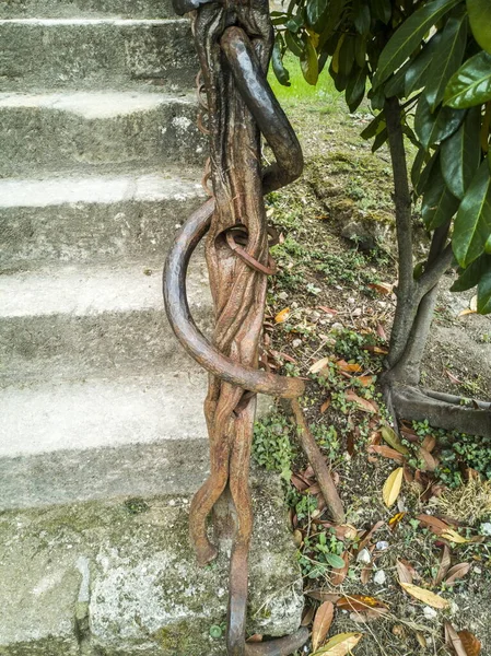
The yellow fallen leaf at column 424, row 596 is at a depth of 1236 millimetres.
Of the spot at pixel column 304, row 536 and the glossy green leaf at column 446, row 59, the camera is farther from the spot at pixel column 304, row 536.
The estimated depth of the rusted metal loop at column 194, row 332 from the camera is 924 millimetres.
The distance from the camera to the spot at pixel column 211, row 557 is 1183 millimetres.
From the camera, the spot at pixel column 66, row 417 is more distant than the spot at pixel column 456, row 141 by 407 millimetres.
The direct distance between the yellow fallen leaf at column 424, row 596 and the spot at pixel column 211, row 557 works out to 397 millimetres.
